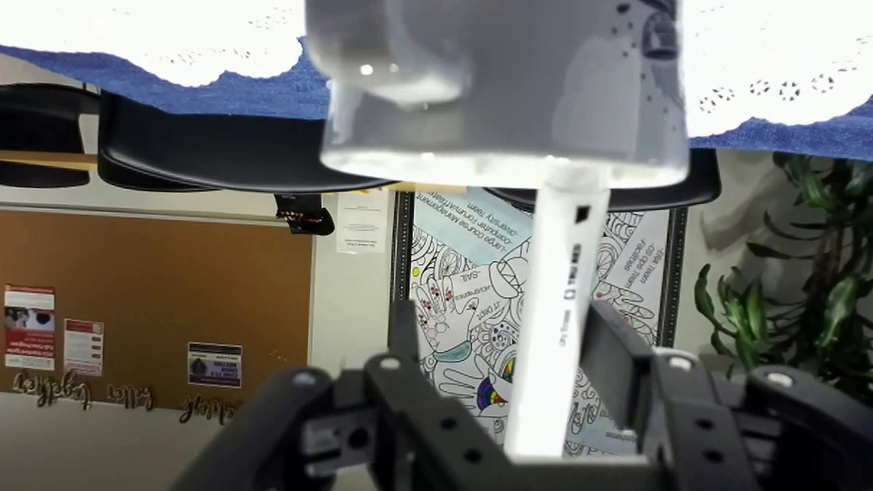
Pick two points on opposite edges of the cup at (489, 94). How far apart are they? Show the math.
Actual size ~ 7.7 cm
Endpoints: (331, 94), (681, 94)
Size in the image = 681 - 331 = 350 px
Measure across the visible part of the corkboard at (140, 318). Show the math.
Actual size ~ 93.1 cm
Endpoints: (136, 386), (147, 216)
Size in the image = sqrt((147 - 136)**2 + (386 - 216)**2) = 170 px
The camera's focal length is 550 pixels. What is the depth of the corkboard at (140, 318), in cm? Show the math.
Distance from the camera = focal length * actual size / size in the image = 550 * 93.1 / 170 = 301.2 cm
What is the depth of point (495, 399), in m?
2.74
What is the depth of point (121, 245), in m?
2.96
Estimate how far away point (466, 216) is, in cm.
268.0
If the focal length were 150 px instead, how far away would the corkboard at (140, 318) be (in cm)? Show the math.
Distance from the camera = focal length * actual size / size in the image = 150 * 93.1 / 170 = 82.1 cm
